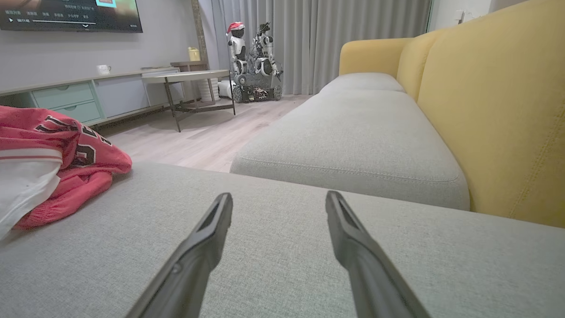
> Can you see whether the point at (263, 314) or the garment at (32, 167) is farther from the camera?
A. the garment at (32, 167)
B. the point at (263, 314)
A
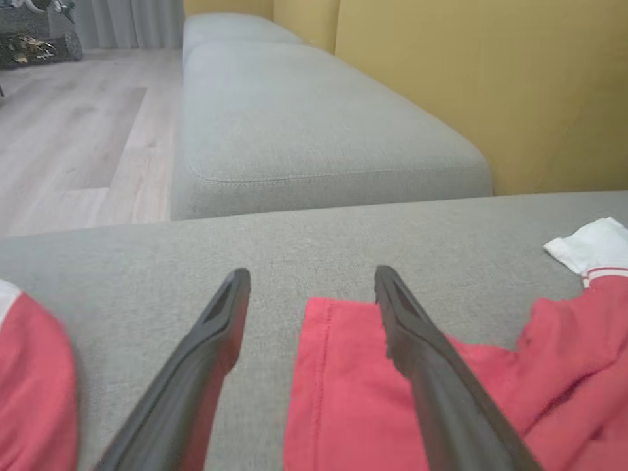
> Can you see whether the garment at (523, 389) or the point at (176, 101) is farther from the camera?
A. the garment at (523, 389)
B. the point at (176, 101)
B
